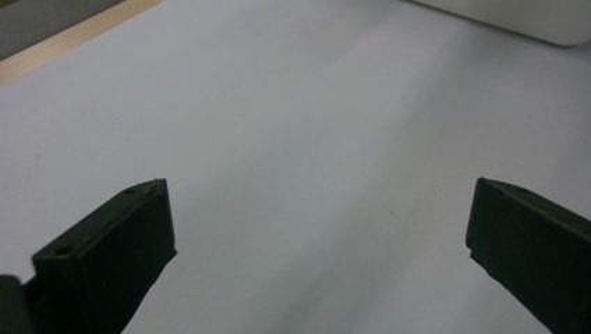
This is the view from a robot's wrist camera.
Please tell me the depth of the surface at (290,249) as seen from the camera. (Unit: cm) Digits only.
17.8
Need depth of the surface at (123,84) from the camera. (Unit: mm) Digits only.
276
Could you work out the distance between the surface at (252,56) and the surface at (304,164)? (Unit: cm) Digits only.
13.6
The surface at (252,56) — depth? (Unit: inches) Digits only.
11.3
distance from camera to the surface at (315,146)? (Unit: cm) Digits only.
22.0
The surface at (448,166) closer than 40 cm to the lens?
Yes
